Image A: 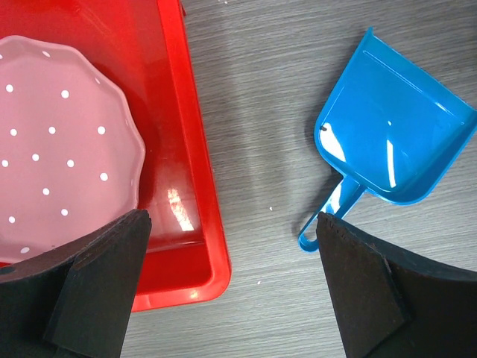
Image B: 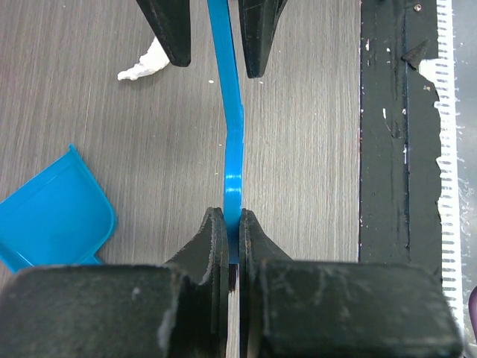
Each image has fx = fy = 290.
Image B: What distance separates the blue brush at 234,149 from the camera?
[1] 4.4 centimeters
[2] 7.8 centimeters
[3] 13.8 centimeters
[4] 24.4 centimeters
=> 3
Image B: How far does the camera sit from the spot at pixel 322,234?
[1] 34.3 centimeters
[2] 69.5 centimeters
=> 1
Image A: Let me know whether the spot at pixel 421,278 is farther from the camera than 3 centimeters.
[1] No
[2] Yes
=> 2
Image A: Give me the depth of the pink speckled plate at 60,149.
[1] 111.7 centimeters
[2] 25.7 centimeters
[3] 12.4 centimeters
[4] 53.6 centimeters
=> 2
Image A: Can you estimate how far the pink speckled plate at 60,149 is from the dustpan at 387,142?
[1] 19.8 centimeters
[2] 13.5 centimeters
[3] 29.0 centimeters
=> 3
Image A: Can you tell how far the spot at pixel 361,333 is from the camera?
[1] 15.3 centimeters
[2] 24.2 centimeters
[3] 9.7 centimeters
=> 3
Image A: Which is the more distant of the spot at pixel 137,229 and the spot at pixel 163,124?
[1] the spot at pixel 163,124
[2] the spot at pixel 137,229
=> 1
